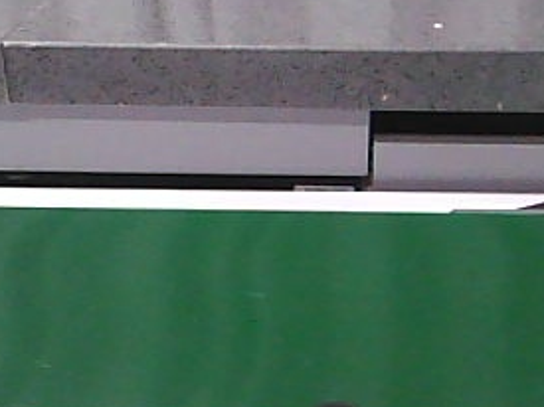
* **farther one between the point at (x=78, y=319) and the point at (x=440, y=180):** The point at (x=440, y=180)
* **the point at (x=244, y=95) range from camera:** 595 mm
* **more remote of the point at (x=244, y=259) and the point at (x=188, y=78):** The point at (x=188, y=78)
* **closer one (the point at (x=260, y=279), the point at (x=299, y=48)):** The point at (x=260, y=279)
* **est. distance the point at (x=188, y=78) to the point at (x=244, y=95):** 35 mm
